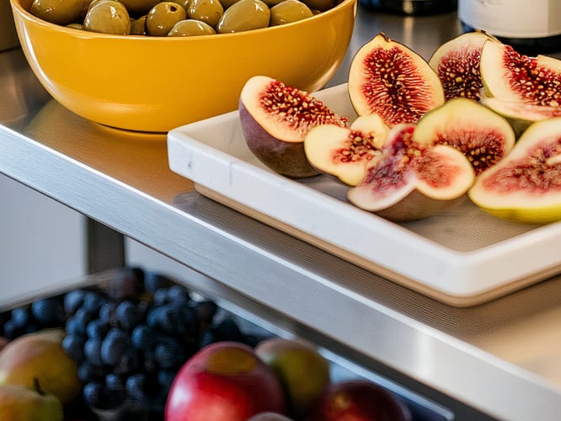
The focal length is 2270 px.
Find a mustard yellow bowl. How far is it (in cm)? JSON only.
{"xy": [176, 64], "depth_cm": 129.1}
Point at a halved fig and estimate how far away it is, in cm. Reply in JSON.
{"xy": [553, 171], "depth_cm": 116.5}
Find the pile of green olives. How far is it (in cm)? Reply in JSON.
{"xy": [190, 8], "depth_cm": 133.9}
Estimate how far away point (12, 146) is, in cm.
134.3
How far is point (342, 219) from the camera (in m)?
1.151
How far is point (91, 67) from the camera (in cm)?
129.6
